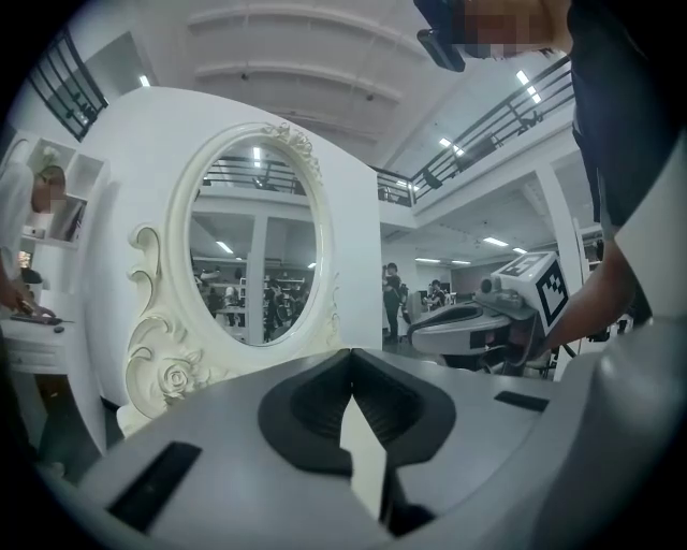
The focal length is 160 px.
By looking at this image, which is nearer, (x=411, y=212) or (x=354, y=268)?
(x=354, y=268)

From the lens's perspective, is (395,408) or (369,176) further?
(369,176)

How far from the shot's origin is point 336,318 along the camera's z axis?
672 mm

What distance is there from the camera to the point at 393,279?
3.31 meters

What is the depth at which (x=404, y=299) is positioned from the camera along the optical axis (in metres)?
3.31

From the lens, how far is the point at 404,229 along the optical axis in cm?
332.8

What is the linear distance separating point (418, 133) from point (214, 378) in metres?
5.24

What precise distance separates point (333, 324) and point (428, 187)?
3.83 metres

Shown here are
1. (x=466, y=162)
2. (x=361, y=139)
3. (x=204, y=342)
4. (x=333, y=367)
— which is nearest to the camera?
(x=333, y=367)

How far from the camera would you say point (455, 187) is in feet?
7.41

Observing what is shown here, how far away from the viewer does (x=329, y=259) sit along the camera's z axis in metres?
0.64

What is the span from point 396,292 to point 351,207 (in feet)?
8.61

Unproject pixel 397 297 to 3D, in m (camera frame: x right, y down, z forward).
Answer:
(1.082, 0.535, 3.268)

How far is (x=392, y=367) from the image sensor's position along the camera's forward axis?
0.08 metres

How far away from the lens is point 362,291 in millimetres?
970

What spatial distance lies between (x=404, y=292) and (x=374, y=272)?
2.52m

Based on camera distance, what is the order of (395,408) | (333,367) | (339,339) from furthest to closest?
1. (339,339)
2. (333,367)
3. (395,408)

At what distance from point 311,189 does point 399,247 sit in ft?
12.62

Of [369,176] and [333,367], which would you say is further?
[369,176]

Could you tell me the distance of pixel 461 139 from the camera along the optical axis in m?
2.05

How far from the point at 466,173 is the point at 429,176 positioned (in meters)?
1.13

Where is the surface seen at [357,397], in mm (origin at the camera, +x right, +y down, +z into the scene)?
(9, 90, 98)

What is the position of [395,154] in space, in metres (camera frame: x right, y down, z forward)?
(1.414, -3.339, 3.921)
